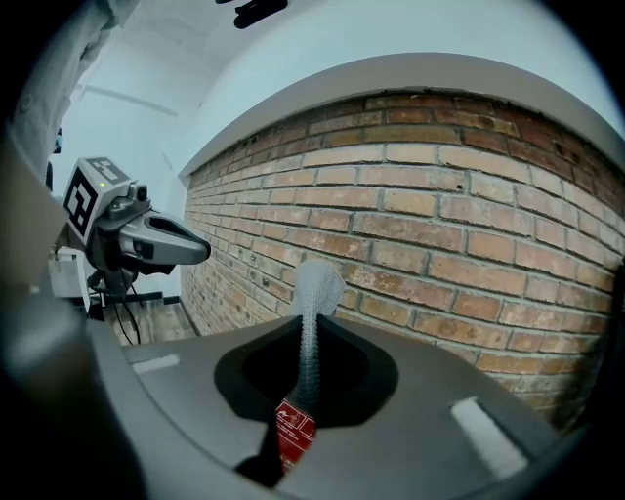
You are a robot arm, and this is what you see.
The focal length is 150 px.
**Who's closer to the camera, point (433, 241) or the grey woven cloth @ (315, 293)?**
the grey woven cloth @ (315, 293)

**Who's closer to the camera, point (418, 156) or point (271, 215)?**
point (418, 156)

**Who's closer to the camera, point (248, 143) or point (315, 162)?**
point (315, 162)

**Who's closer to the camera, point (395, 169) or point (228, 148)?**
point (395, 169)

**For the log: distance between point (418, 156) and point (271, 215)?**
roughly 443 mm

**Can you estimate how far point (248, 143) is from the grey woven cloth @ (315, 293)?**
roughly 798 mm

